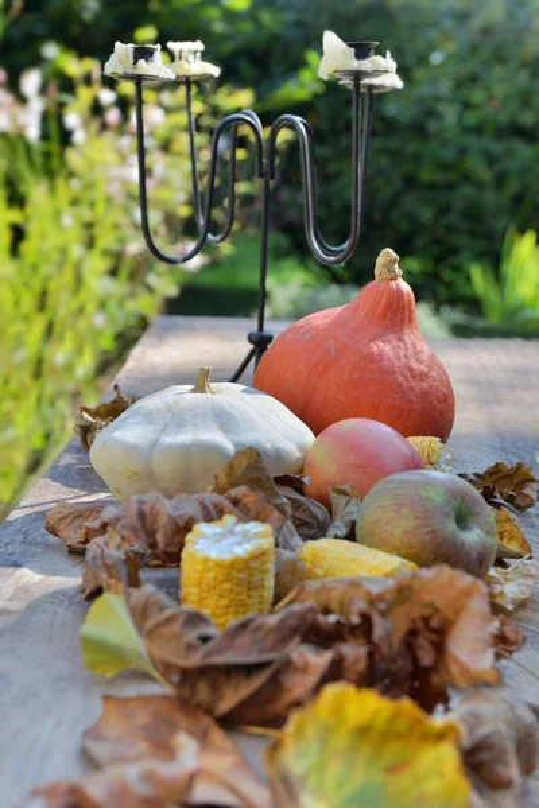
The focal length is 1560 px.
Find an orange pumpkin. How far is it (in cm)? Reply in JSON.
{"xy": [363, 362], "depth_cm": 120.9}
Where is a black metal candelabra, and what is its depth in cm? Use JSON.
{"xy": [267, 179], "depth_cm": 130.7}
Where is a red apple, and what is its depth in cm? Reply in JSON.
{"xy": [430, 521], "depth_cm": 96.1}
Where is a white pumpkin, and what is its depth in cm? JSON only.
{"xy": [196, 438], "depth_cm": 106.9}
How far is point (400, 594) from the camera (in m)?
0.85
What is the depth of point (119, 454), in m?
1.07
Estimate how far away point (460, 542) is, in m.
0.96
